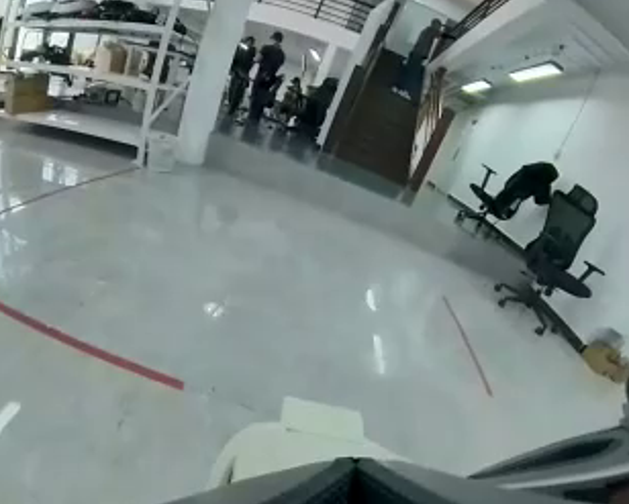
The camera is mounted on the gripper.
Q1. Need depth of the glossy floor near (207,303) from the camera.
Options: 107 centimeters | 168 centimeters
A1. 107 centimeters

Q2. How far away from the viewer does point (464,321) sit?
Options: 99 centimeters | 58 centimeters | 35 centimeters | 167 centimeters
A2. 167 centimeters

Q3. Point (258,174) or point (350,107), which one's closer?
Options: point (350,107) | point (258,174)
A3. point (258,174)

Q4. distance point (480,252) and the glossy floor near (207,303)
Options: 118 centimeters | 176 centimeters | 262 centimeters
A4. 262 centimeters

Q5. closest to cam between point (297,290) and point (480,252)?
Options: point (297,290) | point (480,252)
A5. point (297,290)

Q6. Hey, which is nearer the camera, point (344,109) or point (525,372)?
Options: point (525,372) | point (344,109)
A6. point (525,372)

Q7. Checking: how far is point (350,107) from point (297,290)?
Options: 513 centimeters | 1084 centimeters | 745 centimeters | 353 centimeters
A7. 353 centimeters

